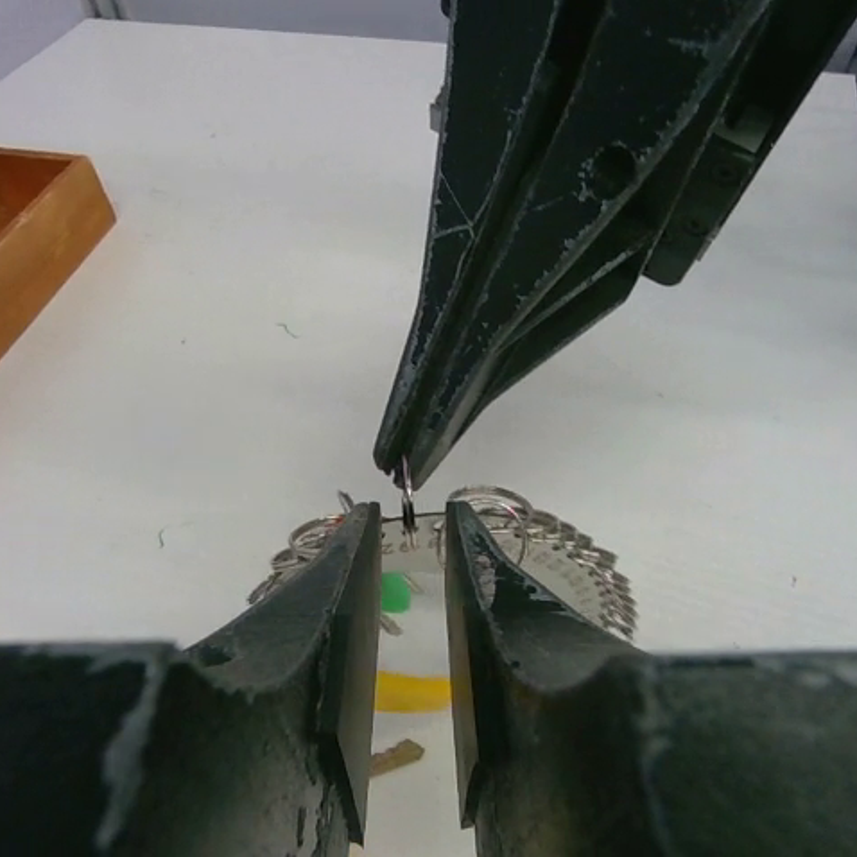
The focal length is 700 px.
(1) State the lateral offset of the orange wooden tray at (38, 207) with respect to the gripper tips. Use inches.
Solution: It's 8.4 in to the left.
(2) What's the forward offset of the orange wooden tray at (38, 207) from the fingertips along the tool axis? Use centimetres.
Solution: 26.7 cm forward.
